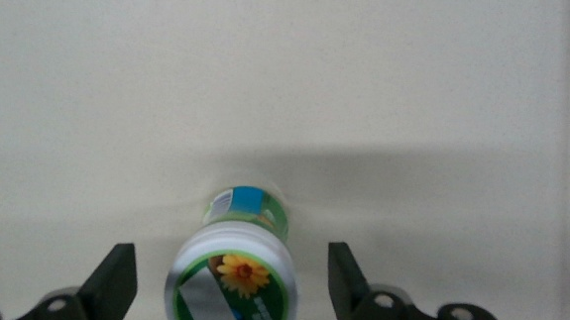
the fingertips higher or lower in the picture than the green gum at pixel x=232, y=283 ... higher
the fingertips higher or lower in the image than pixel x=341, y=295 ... higher
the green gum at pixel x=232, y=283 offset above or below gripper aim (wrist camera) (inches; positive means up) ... -0.4
